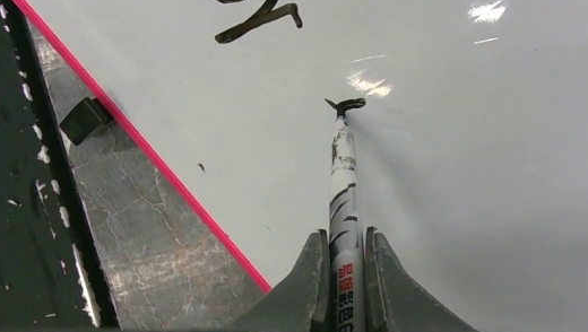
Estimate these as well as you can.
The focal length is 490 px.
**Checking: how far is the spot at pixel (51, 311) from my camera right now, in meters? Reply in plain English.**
The spot at pixel (51, 311) is at a depth of 0.275 m.

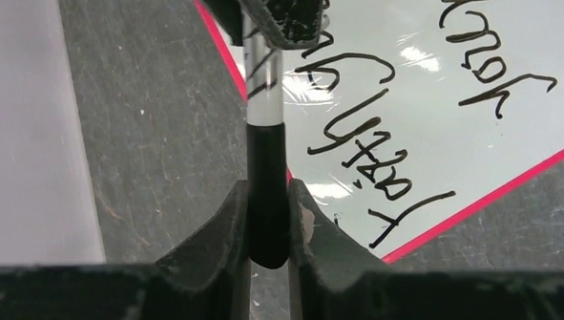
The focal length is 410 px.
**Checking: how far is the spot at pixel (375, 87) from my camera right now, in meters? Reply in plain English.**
The spot at pixel (375, 87) is at a depth of 0.282 m.

